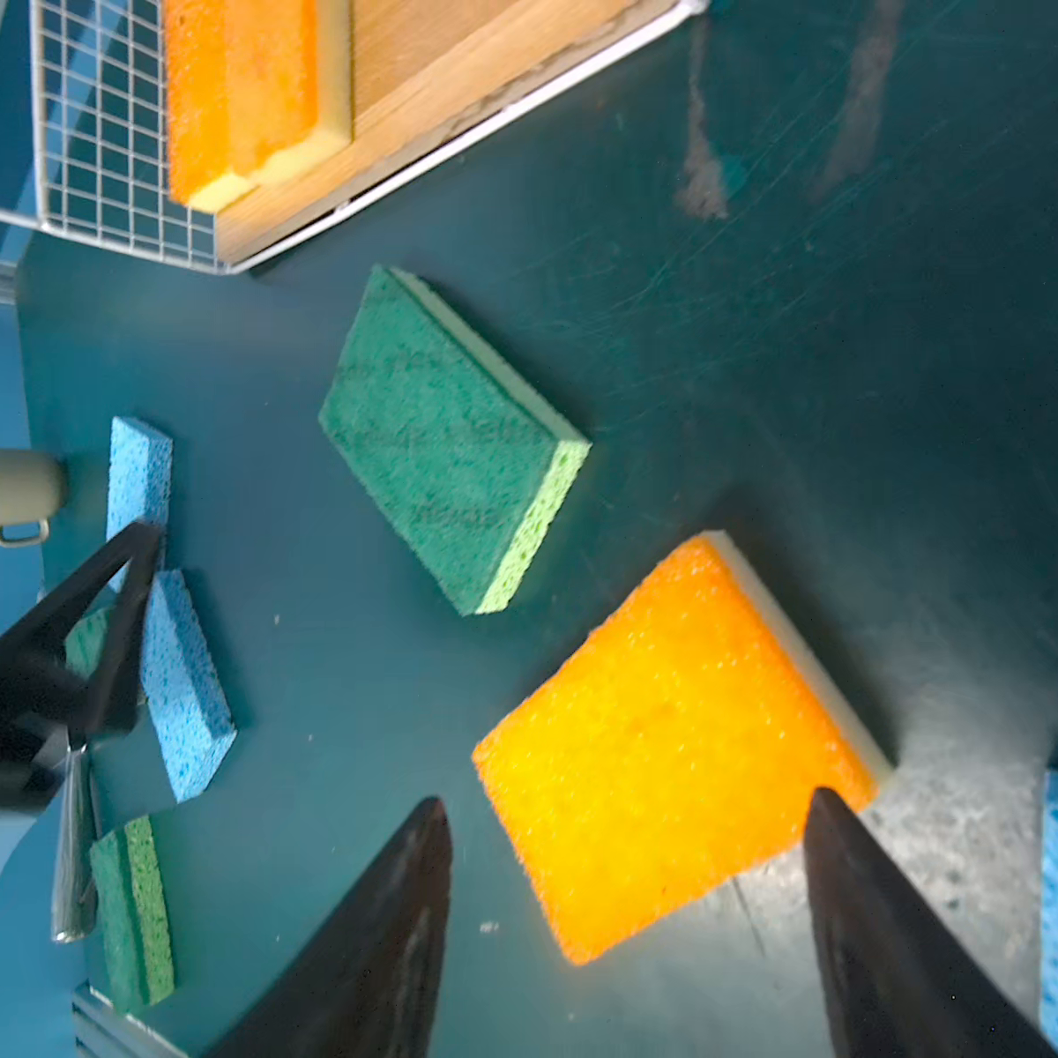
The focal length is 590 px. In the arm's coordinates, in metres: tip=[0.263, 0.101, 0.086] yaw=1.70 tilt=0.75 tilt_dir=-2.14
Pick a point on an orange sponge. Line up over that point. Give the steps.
Orange sponge: pixel (669, 733)
Spot straight below the gripper: (760, 720)
Gap right in the image ≈ -0.025 m
Gap up in the image ≈ -0.009 m
Image right, in the arm's axes = (cos(yaw), sin(yaw)) = (cos(1.70), sin(1.70)) = (-0.129, 0.992)
Image up, in the arm's axes = (-sin(yaw), cos(yaw)) = (-0.992, -0.129)
Move = gap right * image right + gap up * image up = -0.025 * (-0.129, 0.992) + (-0.009) * (-0.992, -0.129) = (0.012, -0.024) m
New position = tip + move = (0.263, 0.101) + (0.012, -0.024) = (0.275, 0.077) m
Distance to move = sqrt(0.012^2 + (-0.024)^2) = 0.027 m
Lined up to begin with (within 0.02 m)? 0.027 >= 0.02, so no
